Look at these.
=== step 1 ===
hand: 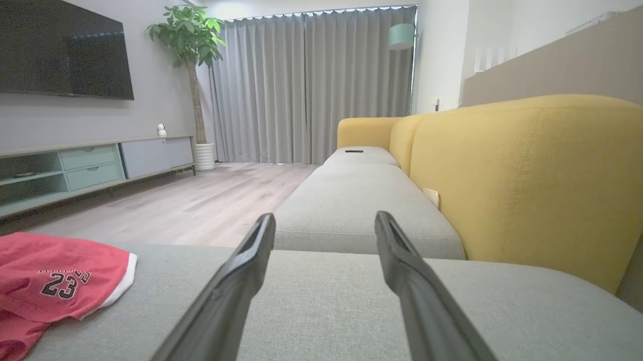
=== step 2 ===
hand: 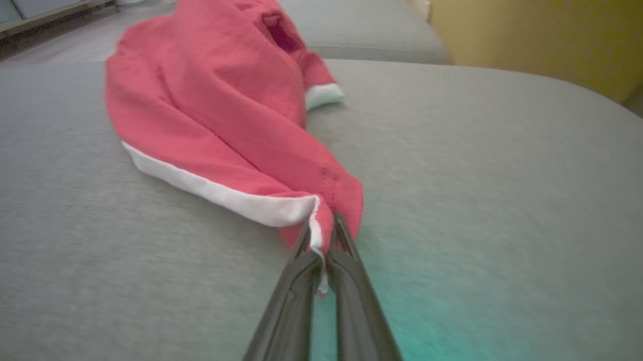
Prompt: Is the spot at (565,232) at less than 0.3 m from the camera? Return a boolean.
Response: True

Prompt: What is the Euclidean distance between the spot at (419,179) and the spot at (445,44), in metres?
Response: 0.50 m

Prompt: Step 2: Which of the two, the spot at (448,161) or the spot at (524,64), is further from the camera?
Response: The spot at (524,64)

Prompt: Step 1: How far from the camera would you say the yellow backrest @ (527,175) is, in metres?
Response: 0.49 m

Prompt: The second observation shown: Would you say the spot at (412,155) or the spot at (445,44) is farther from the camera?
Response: The spot at (445,44)

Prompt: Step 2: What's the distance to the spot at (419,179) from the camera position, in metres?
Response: 0.15 m

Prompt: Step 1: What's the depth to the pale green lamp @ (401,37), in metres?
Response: 2.79 m

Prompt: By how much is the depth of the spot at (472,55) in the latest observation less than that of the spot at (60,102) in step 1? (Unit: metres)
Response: 1.44 m

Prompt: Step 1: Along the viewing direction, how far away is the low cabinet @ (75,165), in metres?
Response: 1.73 m

